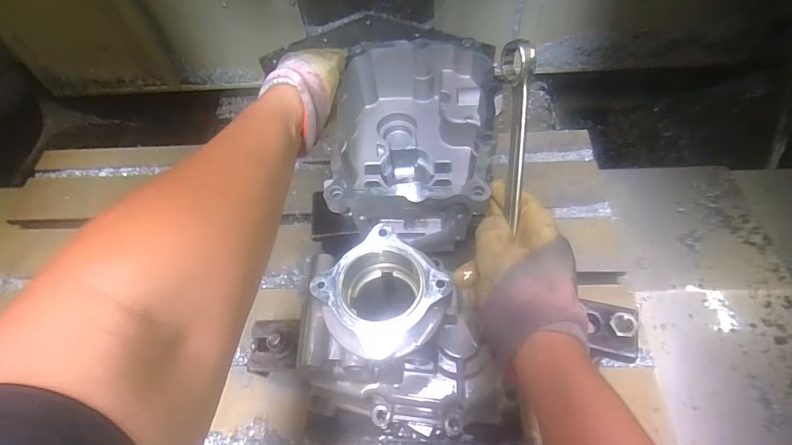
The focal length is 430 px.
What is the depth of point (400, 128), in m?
0.438
